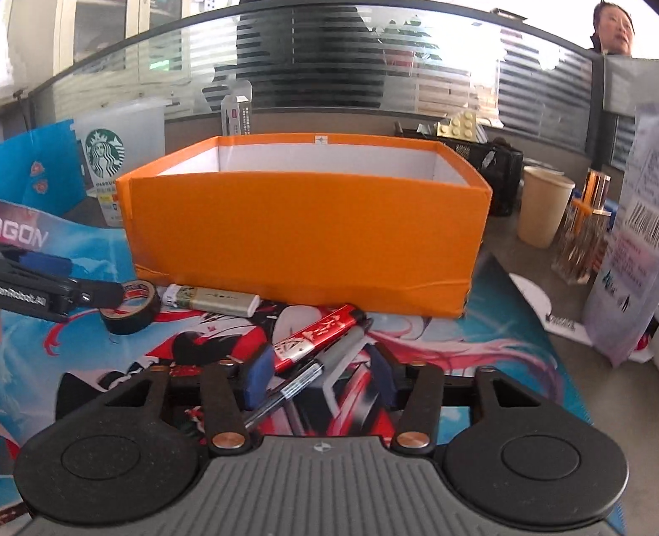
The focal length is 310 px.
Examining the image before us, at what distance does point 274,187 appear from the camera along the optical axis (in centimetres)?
19.3

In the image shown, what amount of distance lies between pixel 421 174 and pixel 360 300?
210 millimetres

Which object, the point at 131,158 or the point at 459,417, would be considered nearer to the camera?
the point at 459,417

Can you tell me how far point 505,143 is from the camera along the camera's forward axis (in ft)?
1.427

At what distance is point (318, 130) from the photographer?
1.705 feet

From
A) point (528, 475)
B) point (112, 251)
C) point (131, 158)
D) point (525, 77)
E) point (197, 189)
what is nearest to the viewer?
point (528, 475)

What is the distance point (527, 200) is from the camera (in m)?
0.346

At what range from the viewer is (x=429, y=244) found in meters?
0.199

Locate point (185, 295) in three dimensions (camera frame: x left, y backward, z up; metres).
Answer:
(0.116, -0.234, -0.022)

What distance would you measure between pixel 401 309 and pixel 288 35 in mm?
505

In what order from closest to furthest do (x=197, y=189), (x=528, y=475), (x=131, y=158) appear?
(x=528, y=475), (x=197, y=189), (x=131, y=158)

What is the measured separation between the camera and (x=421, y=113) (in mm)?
479

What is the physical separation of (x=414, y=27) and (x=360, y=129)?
21.7cm

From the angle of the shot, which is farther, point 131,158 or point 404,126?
point 404,126

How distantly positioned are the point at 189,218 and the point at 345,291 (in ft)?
0.418

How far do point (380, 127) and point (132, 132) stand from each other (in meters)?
0.393

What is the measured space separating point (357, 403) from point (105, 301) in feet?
0.617

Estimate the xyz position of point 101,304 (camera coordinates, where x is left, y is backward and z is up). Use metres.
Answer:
(0.165, -0.183, -0.026)

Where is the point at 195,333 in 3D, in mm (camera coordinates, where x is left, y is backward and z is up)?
(98, -211, -48)

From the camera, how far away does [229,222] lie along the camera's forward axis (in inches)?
8.28

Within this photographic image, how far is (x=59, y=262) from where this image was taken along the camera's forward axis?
0.631 feet

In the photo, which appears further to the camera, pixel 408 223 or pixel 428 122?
pixel 428 122

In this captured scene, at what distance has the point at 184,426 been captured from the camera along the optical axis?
145 mm
